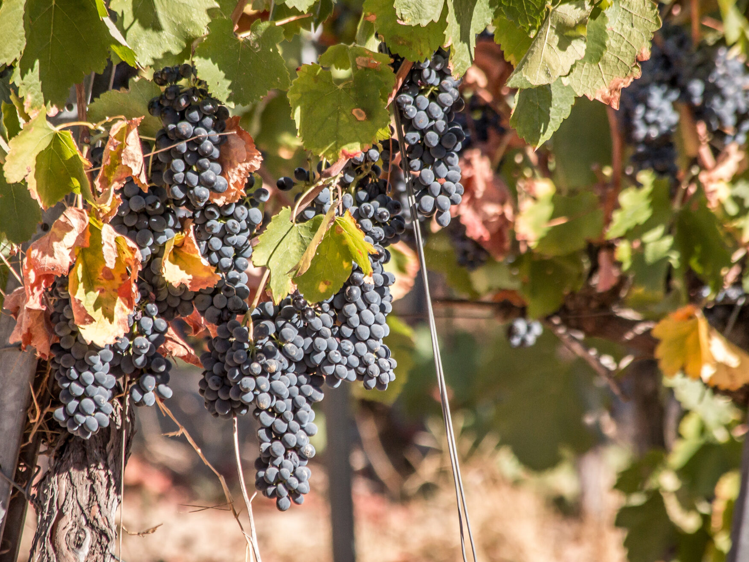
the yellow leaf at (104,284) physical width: 6 centimetres
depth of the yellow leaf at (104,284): 86 centimetres
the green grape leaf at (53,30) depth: 85 centimetres
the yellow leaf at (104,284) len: 10 centimetres
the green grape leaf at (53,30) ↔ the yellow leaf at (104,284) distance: 22 centimetres
